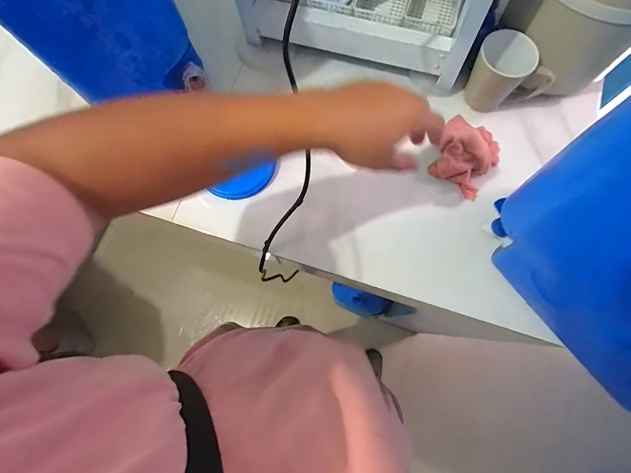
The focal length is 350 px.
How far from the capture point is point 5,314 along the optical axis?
200mm

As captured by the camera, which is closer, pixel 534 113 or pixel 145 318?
pixel 534 113

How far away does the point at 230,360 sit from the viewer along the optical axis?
1.167 feet

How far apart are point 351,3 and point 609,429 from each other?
5.024ft

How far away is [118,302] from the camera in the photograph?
1270mm

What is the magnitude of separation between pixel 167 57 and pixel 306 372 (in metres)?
0.438

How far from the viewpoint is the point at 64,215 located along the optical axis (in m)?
0.251

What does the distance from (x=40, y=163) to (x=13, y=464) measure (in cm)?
17.7

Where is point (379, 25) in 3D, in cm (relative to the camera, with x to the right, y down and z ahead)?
(9.8, -32.0, 52.1)

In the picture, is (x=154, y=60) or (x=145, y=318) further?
(x=145, y=318)

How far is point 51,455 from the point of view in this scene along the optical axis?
0.178 meters

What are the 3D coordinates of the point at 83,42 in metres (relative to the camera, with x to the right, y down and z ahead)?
(-0.252, -0.214, 0.398)

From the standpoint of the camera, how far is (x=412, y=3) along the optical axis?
54.5 cm

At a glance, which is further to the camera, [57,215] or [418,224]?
[418,224]

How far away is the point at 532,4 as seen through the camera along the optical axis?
0.457 m

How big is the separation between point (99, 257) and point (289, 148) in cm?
146.1

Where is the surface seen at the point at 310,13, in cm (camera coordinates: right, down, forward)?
(-0.5, -33.3, 51.9)

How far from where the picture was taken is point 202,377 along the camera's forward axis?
34.2 cm

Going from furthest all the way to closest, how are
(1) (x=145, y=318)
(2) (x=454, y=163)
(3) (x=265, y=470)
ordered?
(1) (x=145, y=318) > (2) (x=454, y=163) > (3) (x=265, y=470)

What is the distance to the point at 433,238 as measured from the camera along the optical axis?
0.533 meters

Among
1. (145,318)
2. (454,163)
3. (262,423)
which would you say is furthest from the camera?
(145,318)

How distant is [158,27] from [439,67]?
15.45 inches

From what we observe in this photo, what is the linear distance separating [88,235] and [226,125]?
132mm
